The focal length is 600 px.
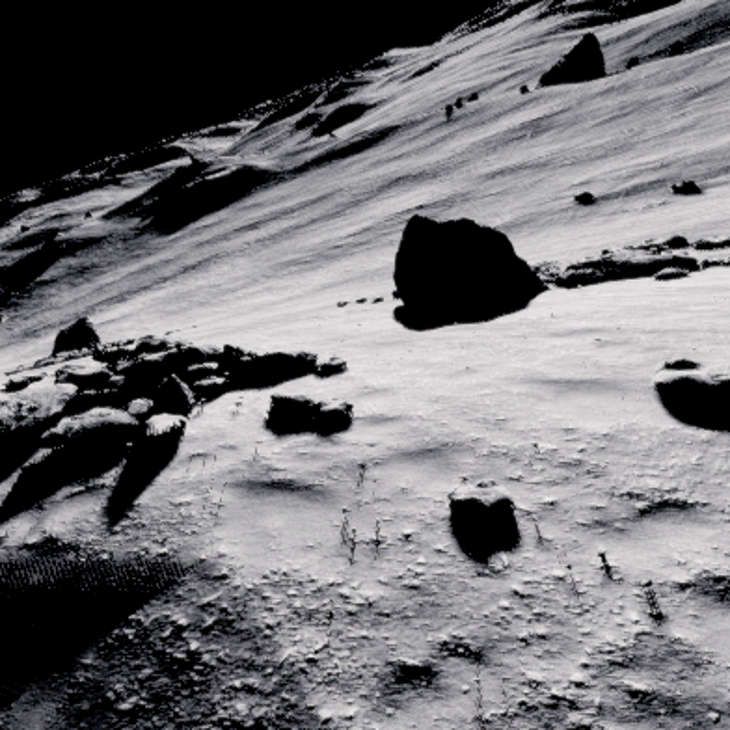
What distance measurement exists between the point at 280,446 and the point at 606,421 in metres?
3.69

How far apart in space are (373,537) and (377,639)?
1.19m

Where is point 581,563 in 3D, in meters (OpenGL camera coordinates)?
(1.64, -1.56, -4.79)

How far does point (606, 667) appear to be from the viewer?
386 cm

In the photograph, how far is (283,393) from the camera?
8.28 meters

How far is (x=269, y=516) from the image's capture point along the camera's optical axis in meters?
5.62

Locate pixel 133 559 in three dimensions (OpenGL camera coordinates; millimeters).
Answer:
(-2194, -1844, -5203)

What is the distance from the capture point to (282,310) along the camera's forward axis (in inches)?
1188

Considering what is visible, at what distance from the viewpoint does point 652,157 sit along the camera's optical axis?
48.7 metres

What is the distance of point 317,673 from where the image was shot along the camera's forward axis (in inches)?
151

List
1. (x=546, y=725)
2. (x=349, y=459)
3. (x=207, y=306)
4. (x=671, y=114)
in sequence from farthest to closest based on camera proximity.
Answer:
(x=671, y=114) → (x=207, y=306) → (x=349, y=459) → (x=546, y=725)

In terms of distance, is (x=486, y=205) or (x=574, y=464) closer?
(x=574, y=464)

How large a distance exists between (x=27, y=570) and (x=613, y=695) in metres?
5.14

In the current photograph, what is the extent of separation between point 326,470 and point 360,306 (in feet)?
49.4

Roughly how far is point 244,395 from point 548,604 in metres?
5.83

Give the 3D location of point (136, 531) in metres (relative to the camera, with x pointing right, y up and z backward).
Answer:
(-2.31, -1.69, -5.59)

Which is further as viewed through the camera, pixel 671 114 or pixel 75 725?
pixel 671 114

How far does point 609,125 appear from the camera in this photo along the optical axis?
6644 cm

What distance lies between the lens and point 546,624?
13.8ft

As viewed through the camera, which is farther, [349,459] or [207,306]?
[207,306]

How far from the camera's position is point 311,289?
4023cm

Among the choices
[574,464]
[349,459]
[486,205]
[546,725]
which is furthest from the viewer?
[486,205]

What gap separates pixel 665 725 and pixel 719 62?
87655mm
